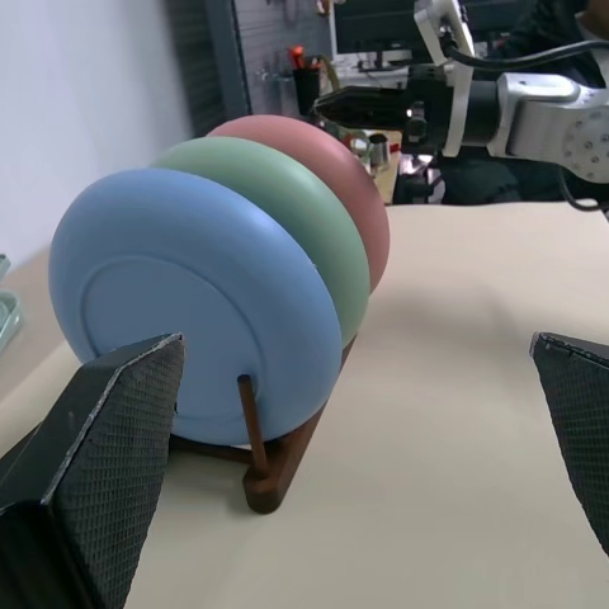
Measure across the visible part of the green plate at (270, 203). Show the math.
Real size ≈ 14.9 cm
Edge pixels: (201, 138), (368, 296)
Size in pixels = √((368 − 201)² + (296 − 138)²) = 230 px
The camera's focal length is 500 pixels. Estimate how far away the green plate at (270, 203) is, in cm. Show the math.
Depth = focal length × real size / size in pixels = 500 × 14.9 / 230 = 32.4 cm
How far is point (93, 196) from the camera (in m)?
0.263
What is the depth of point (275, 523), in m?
0.300
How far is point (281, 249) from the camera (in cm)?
24.9
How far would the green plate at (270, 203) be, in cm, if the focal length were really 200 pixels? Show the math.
Depth = focal length × real size / size in pixels = 200 × 14.9 / 230 = 13.0 cm
